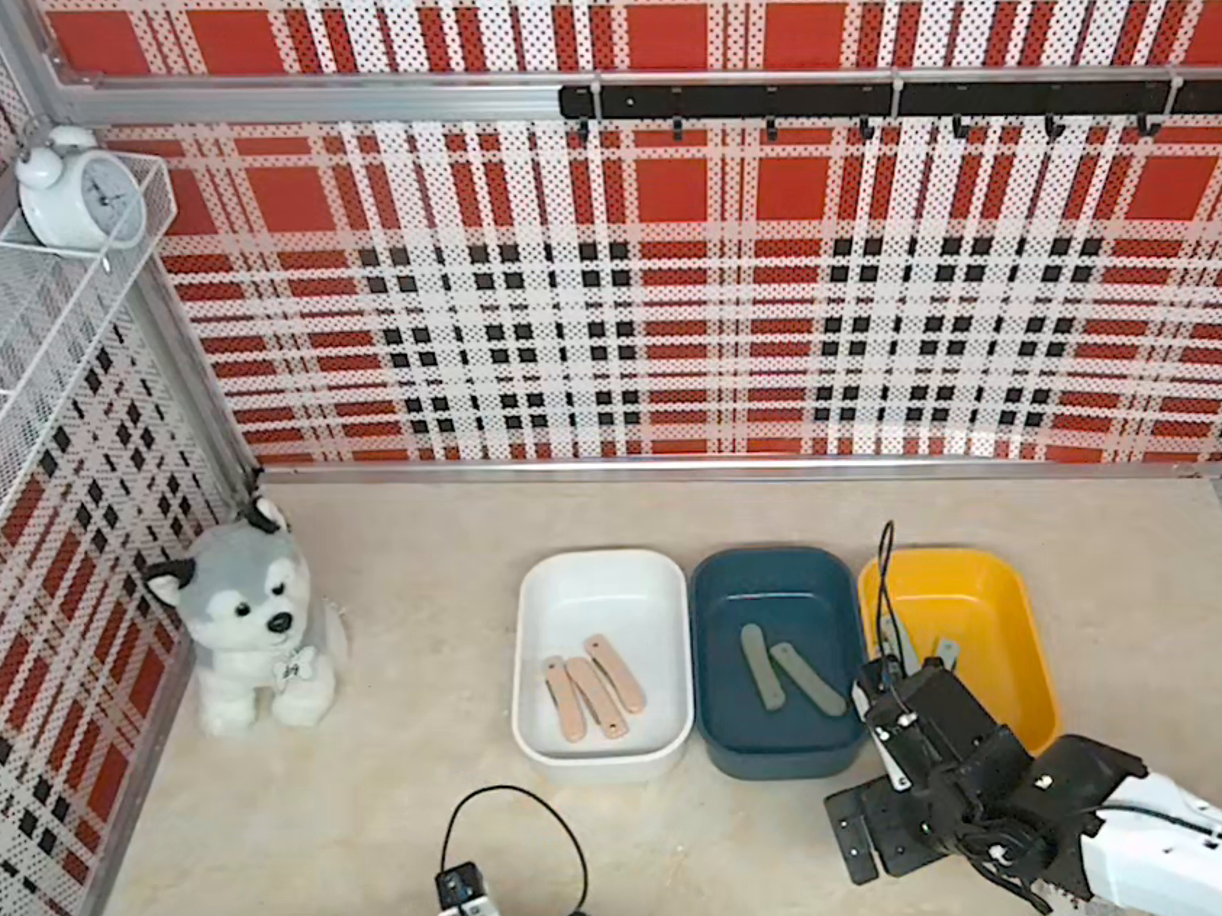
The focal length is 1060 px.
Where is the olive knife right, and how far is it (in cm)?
(829, 700), 103.2 cm
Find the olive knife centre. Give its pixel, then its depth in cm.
(754, 641), 107.6 cm
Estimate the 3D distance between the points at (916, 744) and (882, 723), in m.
0.03
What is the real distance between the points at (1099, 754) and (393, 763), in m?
0.66
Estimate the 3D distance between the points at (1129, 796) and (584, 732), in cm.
55.7
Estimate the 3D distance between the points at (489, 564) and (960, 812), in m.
0.66
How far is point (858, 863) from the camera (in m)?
0.77
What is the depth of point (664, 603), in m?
1.09
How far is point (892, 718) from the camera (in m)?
0.66
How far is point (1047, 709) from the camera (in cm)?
95.7
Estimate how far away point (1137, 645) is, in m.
1.09
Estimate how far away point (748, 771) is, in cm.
98.4
